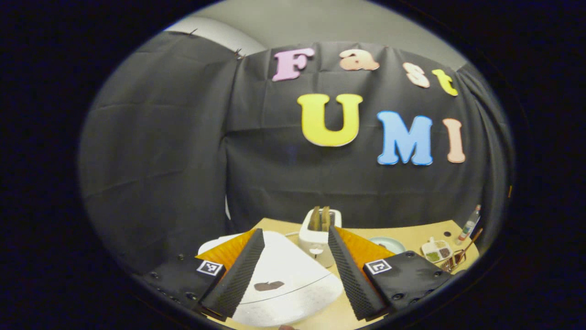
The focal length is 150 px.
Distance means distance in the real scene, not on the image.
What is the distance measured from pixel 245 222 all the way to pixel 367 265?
871 mm

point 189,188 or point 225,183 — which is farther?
point 225,183

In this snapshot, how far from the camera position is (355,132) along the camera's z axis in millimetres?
559

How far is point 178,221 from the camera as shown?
45.6cm

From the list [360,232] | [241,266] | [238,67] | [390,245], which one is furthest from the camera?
[238,67]

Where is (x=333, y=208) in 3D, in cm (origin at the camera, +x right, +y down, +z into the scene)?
(19.6, 22.9, 65.3)

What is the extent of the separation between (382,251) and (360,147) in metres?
0.564

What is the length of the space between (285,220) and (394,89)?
3.063ft

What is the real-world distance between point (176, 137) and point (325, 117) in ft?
2.164

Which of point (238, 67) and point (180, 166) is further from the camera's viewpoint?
point (238, 67)

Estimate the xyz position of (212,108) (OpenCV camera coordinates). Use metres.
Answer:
(-0.414, -0.339, 0.610)

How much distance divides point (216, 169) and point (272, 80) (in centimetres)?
59.8

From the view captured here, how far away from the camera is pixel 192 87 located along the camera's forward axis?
0.479 meters

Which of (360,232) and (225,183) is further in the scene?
(225,183)

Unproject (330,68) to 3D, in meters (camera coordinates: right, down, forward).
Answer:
(0.182, -0.541, 0.546)

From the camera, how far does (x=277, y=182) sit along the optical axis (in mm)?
697

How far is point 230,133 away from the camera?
2.407ft

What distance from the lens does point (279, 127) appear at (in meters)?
0.669

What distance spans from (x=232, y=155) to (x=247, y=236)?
0.692 meters

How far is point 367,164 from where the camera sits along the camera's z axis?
1.861ft

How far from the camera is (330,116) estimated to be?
594mm

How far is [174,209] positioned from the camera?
0.449 m

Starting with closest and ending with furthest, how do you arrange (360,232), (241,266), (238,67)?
(241,266) → (360,232) → (238,67)
